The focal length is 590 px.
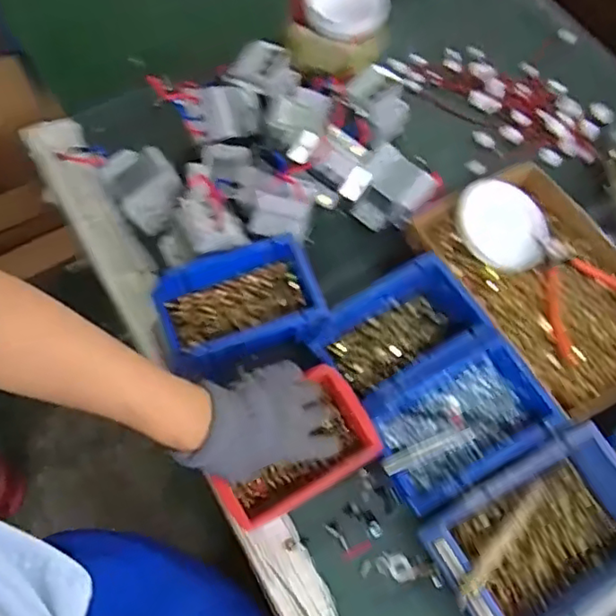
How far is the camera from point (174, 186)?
654mm

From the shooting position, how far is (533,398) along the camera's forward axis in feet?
1.823

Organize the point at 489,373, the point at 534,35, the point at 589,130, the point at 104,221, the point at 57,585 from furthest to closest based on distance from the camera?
the point at 534,35
the point at 589,130
the point at 104,221
the point at 489,373
the point at 57,585

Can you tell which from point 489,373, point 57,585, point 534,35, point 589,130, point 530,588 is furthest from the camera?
point 534,35

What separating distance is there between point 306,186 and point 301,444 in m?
0.277

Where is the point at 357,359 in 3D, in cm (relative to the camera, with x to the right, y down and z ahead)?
(5.1, 5.3, 61.2)

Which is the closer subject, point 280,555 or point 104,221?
point 280,555

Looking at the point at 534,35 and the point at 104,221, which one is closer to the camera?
the point at 104,221

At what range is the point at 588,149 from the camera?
771mm

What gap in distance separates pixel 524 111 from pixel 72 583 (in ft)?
2.403

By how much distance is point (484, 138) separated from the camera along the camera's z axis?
763 millimetres

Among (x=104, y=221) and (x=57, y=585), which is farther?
(x=104, y=221)

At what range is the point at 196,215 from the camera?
62.1cm

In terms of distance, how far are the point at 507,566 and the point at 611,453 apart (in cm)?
13.9

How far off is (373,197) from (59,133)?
1.314ft

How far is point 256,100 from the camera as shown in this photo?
716mm

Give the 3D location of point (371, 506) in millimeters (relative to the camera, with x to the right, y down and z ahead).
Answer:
(61, 190, 565)

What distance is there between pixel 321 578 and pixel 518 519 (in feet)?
0.612

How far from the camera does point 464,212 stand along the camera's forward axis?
63.9 cm

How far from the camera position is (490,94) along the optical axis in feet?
2.595

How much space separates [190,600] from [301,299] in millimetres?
299

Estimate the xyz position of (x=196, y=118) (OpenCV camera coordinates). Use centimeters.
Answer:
(-12.6, -21.4, 67.6)

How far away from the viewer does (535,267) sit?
2.084 ft
